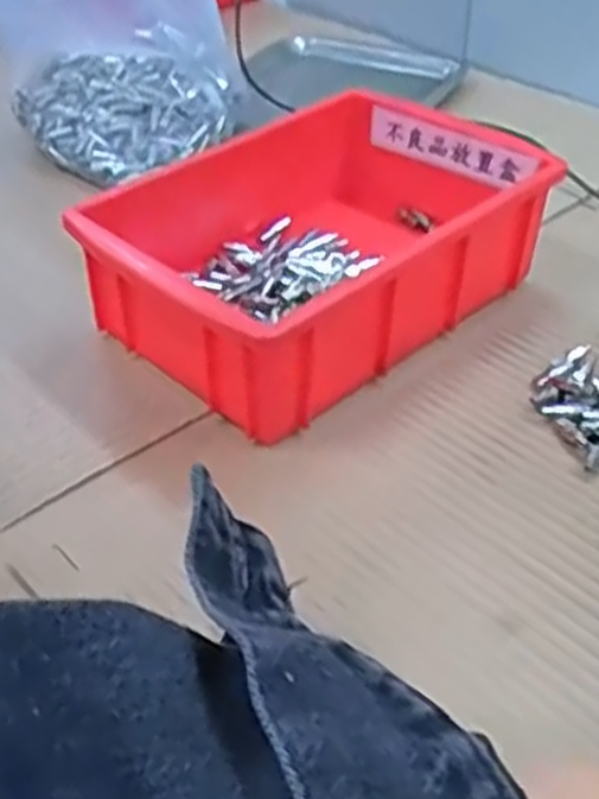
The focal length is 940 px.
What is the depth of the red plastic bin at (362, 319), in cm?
44.4
